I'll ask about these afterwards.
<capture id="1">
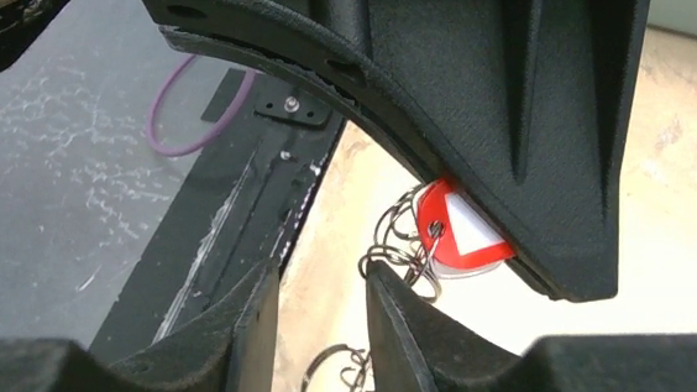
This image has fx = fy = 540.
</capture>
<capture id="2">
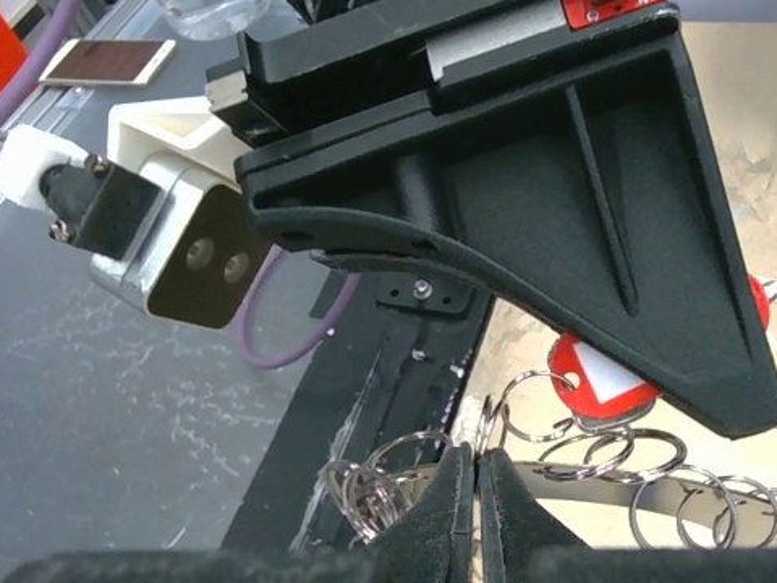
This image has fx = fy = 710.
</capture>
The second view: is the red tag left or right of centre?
right

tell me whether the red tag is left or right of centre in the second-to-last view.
right

